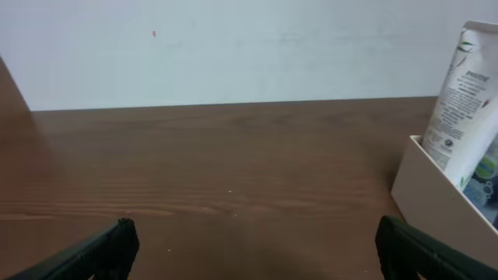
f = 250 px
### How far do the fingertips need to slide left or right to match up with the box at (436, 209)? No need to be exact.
Right: 18cm

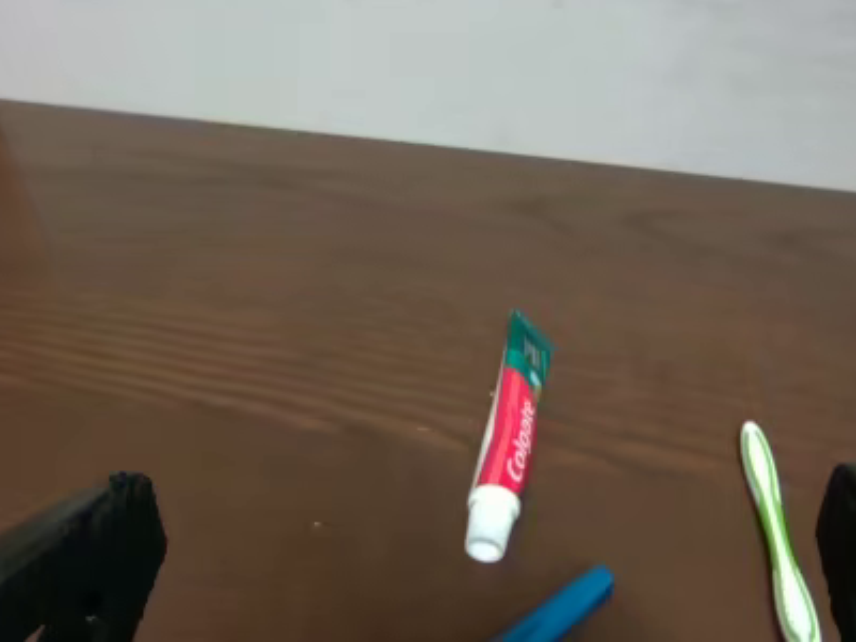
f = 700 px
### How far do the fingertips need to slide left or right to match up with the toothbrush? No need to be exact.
Right: 13cm

